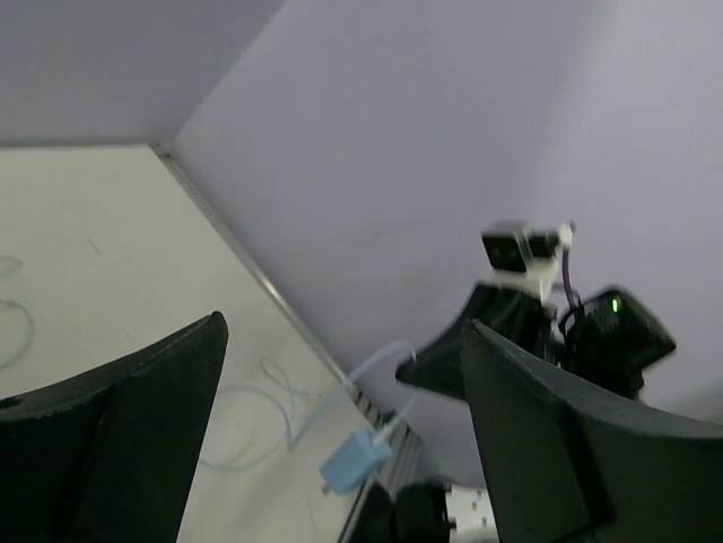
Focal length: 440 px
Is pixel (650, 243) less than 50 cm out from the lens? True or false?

false

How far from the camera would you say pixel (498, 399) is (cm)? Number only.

11.0

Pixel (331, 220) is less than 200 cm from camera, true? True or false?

true

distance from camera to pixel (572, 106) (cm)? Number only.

66.2

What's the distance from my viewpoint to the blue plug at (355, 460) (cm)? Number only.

34.4

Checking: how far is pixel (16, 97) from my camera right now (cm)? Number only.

53.6

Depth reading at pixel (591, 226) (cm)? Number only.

70.5

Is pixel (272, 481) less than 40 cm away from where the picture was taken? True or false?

false

